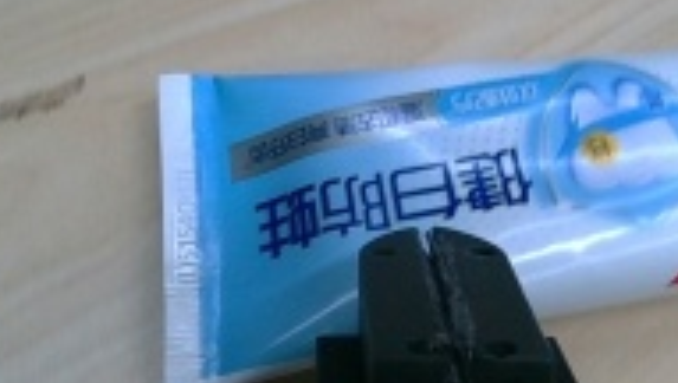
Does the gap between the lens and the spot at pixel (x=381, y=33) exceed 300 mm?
nope

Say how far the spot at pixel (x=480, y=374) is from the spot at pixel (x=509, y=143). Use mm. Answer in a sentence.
Measured in 3D, the distance from the spot at pixel (x=480, y=374) to the spot at pixel (x=509, y=143) is 56 mm.

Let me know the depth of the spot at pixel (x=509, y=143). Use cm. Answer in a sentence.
Looking through the camera, the spot at pixel (x=509, y=143) is about 12.3 cm away.

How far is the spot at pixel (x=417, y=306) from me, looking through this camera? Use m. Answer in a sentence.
In camera coordinates, the spot at pixel (x=417, y=306) has a depth of 0.083 m.

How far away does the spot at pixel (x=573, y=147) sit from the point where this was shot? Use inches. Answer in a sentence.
The distance between the lens and the spot at pixel (x=573, y=147) is 4.7 in.

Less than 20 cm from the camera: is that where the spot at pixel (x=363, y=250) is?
yep

